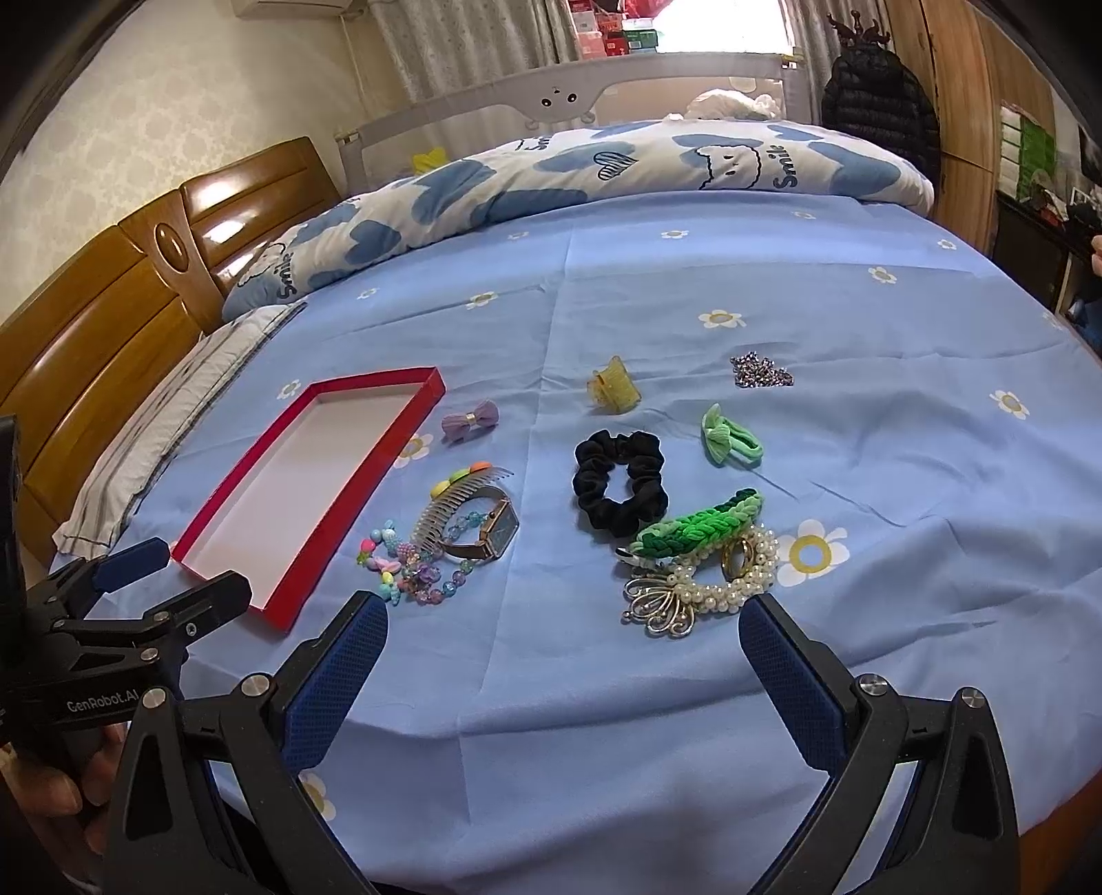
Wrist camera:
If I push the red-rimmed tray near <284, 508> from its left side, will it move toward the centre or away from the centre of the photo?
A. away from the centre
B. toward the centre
B
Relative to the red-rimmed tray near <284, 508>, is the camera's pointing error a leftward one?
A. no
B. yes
A
